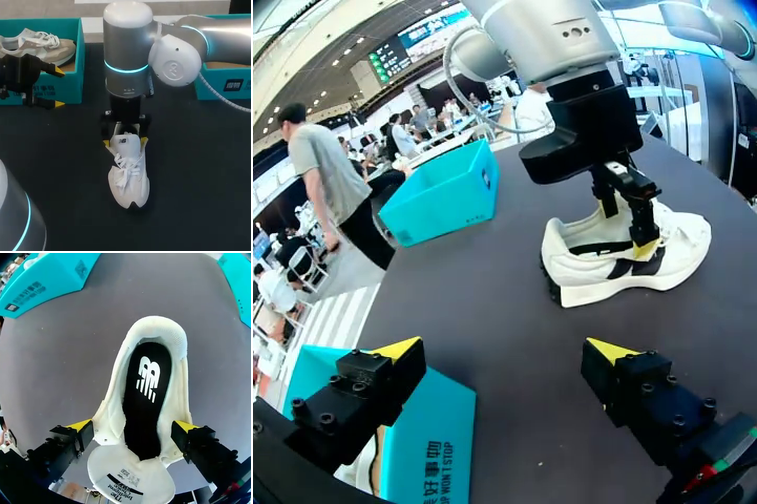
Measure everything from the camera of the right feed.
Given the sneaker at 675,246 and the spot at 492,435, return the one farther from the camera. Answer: The sneaker at 675,246.
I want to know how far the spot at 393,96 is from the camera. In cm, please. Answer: Approx. 561.9 centimeters.
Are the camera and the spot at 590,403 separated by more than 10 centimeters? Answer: Yes.
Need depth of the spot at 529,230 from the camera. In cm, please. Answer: Approx. 47.4 centimeters.
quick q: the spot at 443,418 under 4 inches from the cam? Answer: No.
